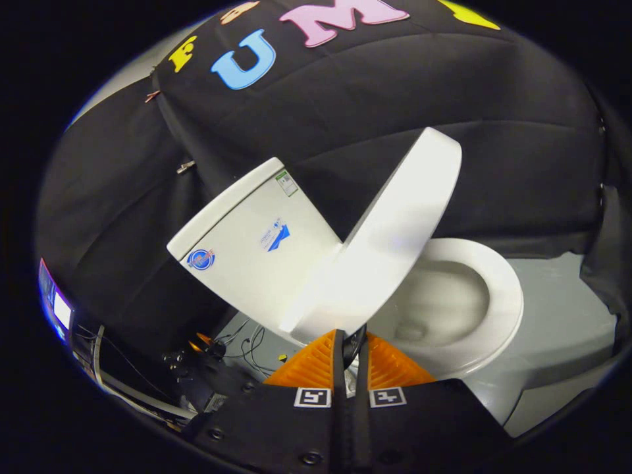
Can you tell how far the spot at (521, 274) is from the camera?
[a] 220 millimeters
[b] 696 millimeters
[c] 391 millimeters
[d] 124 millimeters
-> [c]
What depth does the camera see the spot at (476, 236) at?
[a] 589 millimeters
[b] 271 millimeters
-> [a]
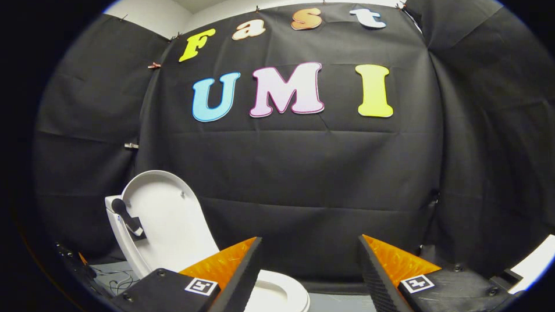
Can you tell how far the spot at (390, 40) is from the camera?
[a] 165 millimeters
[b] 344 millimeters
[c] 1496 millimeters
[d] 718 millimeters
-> [d]
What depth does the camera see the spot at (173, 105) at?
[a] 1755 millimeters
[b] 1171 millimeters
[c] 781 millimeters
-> [b]
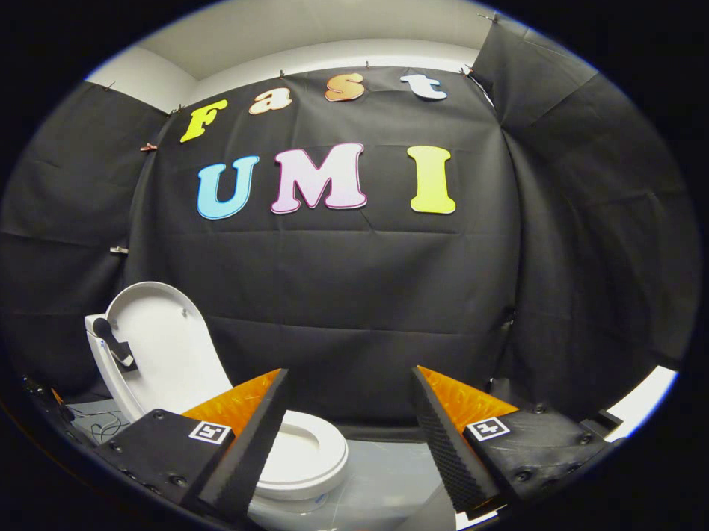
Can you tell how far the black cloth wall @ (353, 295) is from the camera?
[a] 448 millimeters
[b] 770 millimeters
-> [b]
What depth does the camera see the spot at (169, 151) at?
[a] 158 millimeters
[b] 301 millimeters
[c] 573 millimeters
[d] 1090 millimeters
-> [d]
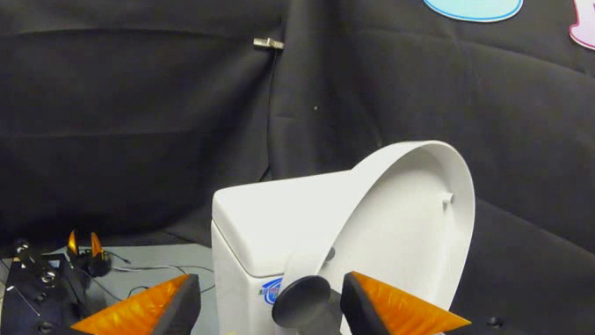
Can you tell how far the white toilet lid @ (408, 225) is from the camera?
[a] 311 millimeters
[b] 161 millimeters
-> [a]
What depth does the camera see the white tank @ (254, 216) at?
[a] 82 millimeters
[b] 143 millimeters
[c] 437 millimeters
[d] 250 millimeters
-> [d]
